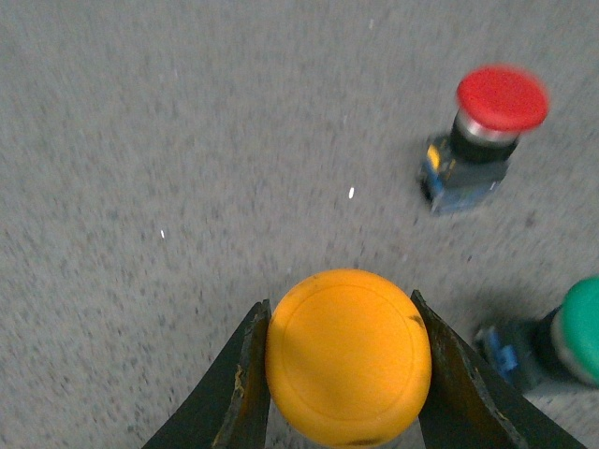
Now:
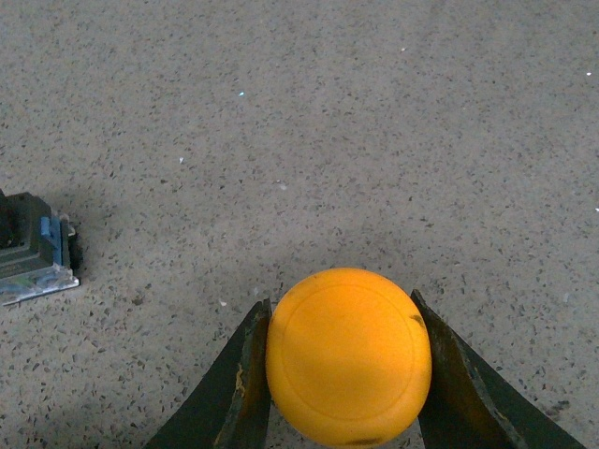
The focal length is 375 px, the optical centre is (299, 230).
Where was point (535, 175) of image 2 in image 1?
out of view
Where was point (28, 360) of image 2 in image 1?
[461, 252]
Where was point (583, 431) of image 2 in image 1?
out of view
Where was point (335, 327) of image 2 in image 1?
moved
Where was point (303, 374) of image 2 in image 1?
moved
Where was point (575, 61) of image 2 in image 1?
out of view
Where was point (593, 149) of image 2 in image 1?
out of view
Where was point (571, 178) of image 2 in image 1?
out of view
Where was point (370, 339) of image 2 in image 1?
moved
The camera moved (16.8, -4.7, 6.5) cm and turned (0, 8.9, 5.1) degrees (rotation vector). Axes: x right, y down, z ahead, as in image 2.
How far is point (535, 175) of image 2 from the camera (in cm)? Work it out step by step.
Match in image 1: out of view, so can't triangulate
Depth ~ 22.0 cm
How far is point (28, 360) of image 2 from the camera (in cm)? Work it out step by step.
Match in image 1: (461, 252)
Lens distortion: small
With the camera's turn undone = (461, 252) rotated by (0, -8.9, -5.1) degrees = (397, 240)
Shift in x = 397 - 28 = 369 px
Pixels from centre = 397 - 299 = 98 px
Depth = (focal length * move right - pixels from centre * move ahead) / shift = (375 * 16.8 - 98 * 6.5) / 369 = (6300 - 637) / 369 = 5663 / 369 = 15.3 cm
